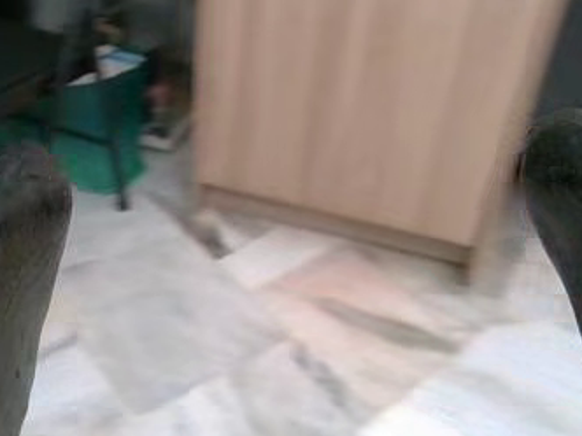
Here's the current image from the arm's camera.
Between the spot at [228, 277] and the spot at [332, 407], the lens is nearest to the spot at [332, 407].
The distance from the spot at [228, 277] to the spot at [197, 253] is 0.09 meters.
The additional distance from the camera to the spot at [186, 216], beyond the spot at [125, 422], is 0.41 meters.
The range from the camera to the spot at [318, 20] is 1.20 meters.
The z-distance from the camera to the spot at [197, 253] is 1.36 meters.
The actual distance between the spot at [318, 20] and the spot at [437, 365] is close to 0.61 meters.
The Euclidean distance from the spot at [332, 407] to the spot at [186, 216] measures 0.51 meters.
